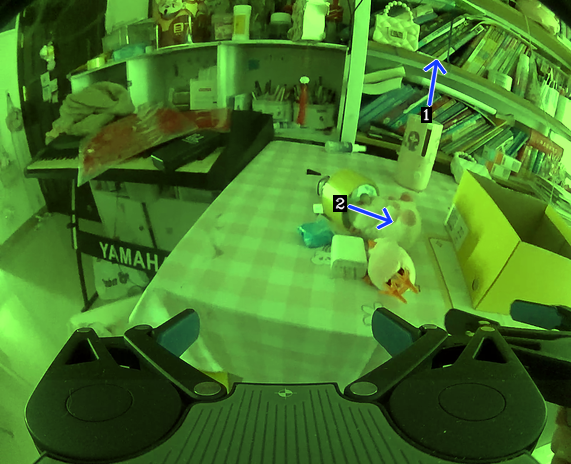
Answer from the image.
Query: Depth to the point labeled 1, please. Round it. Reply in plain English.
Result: Maybe 0.52 m.
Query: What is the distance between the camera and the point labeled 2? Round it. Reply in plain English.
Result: About 0.34 m from the camera.
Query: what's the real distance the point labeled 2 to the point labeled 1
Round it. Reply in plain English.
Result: Close to 0.58 m.
